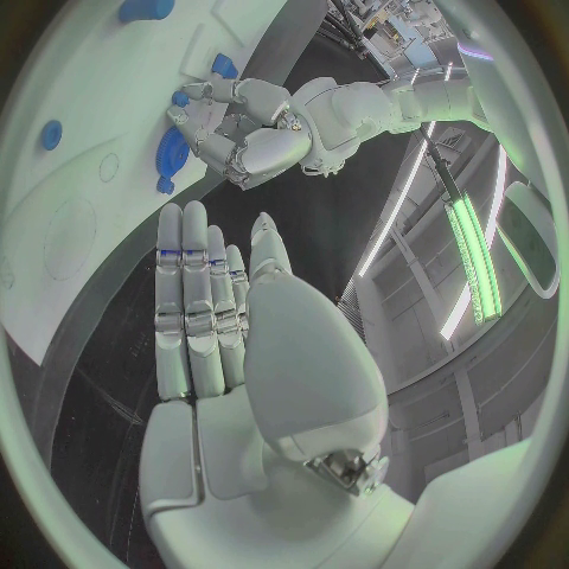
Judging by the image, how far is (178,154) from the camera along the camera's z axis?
0.520ft

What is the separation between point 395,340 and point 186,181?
3.04 m

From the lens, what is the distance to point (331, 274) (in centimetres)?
135.5

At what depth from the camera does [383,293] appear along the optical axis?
8.668ft

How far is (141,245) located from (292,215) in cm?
105.0

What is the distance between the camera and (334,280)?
1382 mm

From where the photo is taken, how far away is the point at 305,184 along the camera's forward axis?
105.6 centimetres

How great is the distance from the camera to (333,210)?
1148 mm

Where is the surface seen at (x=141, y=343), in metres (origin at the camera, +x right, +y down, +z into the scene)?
(-0.582, 0.202, 0.513)

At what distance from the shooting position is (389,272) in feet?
8.78

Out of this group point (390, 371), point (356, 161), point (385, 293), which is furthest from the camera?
point (385, 293)

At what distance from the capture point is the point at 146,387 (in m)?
0.46

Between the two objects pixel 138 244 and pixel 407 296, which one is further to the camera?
pixel 407 296

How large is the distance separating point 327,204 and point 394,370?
88.75 inches

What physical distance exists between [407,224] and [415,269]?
1412 mm

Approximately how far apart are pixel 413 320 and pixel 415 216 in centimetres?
193.9

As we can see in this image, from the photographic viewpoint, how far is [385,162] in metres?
1.04

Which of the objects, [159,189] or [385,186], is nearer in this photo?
[159,189]

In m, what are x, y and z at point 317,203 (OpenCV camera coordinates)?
(0.287, -0.483, 1.116)

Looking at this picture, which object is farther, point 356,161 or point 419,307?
point 419,307

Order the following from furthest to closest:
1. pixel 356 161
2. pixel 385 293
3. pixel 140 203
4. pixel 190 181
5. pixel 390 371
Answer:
pixel 385 293, pixel 390 371, pixel 356 161, pixel 190 181, pixel 140 203

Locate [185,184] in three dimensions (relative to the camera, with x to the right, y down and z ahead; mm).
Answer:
(-181, -156, 257)

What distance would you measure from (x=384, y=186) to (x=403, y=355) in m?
2.14
